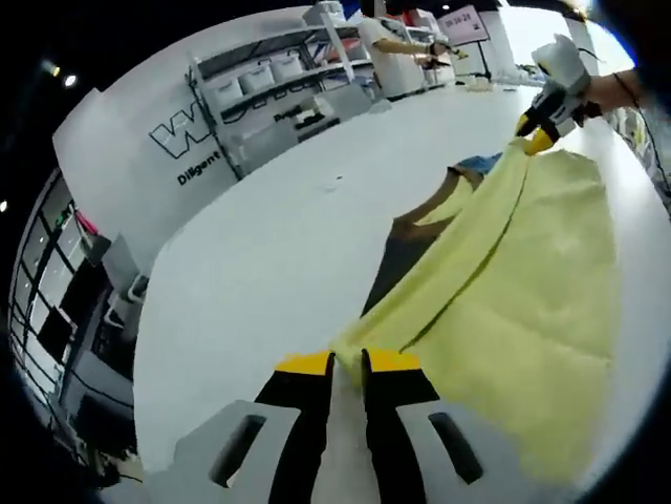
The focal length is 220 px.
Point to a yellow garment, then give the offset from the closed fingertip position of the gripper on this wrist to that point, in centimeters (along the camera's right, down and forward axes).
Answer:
[524,305], offset (12.1, -1.6, -2.1)

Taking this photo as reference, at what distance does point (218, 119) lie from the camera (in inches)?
54.08

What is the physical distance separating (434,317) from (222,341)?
0.631ft

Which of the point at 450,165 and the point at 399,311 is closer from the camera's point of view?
the point at 399,311

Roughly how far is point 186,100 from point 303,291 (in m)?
2.67

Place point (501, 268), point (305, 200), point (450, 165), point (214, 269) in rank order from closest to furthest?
1. point (501, 268)
2. point (450, 165)
3. point (214, 269)
4. point (305, 200)

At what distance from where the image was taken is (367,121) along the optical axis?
751mm

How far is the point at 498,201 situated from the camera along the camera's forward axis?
0.17 meters

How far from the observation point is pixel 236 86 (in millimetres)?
1404

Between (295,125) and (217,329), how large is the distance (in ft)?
8.26

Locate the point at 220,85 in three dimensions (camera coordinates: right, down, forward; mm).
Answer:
(-1043, -1438, 1316)

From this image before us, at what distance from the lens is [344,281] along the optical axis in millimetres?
188

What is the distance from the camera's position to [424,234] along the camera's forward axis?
0.604 feet

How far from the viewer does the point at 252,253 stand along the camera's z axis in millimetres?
290

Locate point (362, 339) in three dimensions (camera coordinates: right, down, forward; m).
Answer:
(0.013, 0.054, 0.128)

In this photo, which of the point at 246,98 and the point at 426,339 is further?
the point at 246,98

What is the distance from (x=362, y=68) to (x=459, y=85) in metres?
1.99

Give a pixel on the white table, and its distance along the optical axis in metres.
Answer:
(262, 263), 0.262 metres

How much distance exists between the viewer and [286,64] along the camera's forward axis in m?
1.55

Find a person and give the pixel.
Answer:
(393, 47)
